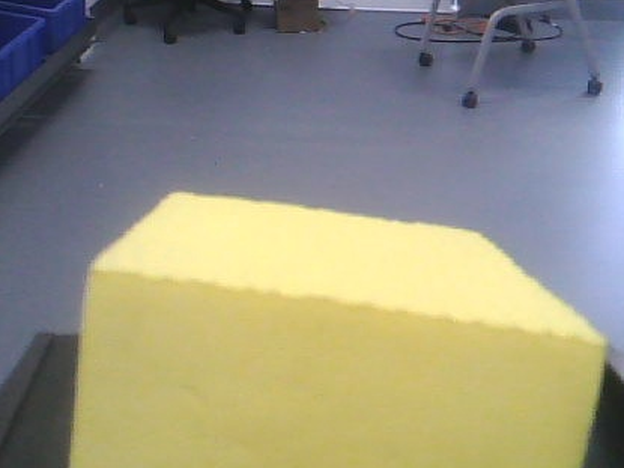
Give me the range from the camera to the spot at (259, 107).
2.79 metres or so.

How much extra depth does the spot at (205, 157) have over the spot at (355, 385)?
by 2.37 metres

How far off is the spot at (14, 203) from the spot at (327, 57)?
approx 1.56 metres

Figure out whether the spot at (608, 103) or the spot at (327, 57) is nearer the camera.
The spot at (608, 103) is closer to the camera.

